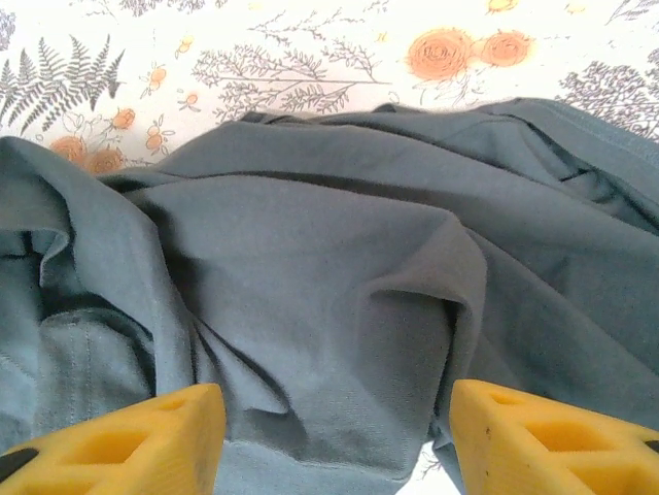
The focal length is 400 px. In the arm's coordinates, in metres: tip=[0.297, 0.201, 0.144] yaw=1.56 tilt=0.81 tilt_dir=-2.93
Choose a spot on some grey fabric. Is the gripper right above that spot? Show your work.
Grey fabric: pixel (333, 267)
Where the gripper would land: (374, 396)
Gap right in the picture ~ -0.017 m
Gap up in the picture ~ 0.055 m
Picture right, in the arm's axes = (cos(yaw), sin(yaw)) = (cos(1.56), sin(1.56)) = (0.011, 1.000)
Picture up, in the arm's axes = (-sin(yaw), cos(yaw)) = (-1.000, 0.011)
Move = gap right * picture right + gap up * picture up = -0.017 * (0.011, 1.000) + 0.055 * (-1.000, 0.011) = (-0.055, -0.016) m
New position = tip + move = (0.297, 0.201) + (-0.055, -0.016) = (0.242, 0.185) m
Length of the move = sqrt((-0.055)**2 + (-0.016)**2) = 0.057 m
Lined up (within 0.02 m)? 0.057 >= 0.02, so no
